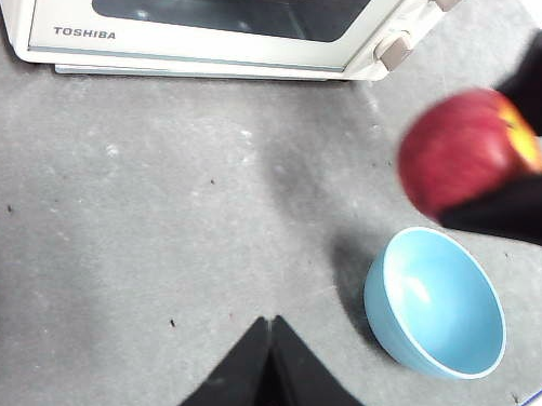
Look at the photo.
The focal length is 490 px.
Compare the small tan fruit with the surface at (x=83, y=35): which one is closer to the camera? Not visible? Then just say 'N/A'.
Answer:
N/A
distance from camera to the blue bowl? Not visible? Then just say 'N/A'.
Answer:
around 43 centimetres
